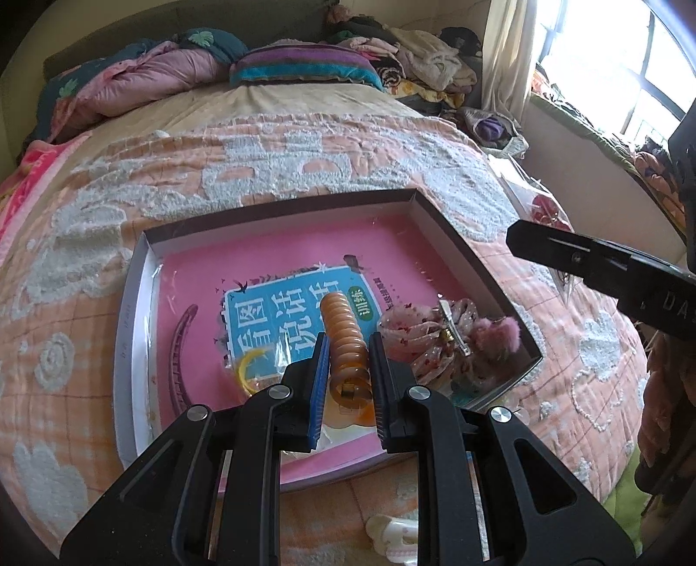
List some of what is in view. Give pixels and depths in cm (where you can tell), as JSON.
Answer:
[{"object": "shallow box", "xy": [279, 208], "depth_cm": 25.1}, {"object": "pink pompom", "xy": [500, 335], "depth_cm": 17.3}, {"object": "orange ribbed hair clip", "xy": [344, 335], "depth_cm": 12.4}, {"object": "silver clip", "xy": [454, 328], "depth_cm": 18.5}, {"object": "yellow ring", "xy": [252, 366]}]

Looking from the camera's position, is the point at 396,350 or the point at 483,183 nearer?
the point at 396,350

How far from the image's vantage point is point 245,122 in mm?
453

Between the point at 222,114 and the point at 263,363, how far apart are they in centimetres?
64.7

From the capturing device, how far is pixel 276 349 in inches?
7.18

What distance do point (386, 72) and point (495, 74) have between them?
737 millimetres

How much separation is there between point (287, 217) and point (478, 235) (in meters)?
0.233

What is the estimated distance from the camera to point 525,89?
41.97 inches

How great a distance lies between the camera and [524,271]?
0.283 m

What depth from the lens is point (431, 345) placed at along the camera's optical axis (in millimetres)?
178

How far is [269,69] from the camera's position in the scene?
0.735 m

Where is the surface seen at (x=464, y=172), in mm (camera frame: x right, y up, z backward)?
(218, 195, -438)

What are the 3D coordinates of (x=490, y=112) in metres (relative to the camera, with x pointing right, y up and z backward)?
(0.862, 0.989, -1.217)

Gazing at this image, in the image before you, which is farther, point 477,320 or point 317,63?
point 317,63

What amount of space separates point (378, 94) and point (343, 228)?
0.788 metres

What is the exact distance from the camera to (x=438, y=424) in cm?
6.3

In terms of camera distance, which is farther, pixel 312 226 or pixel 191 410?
pixel 312 226

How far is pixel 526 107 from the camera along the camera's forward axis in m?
1.164
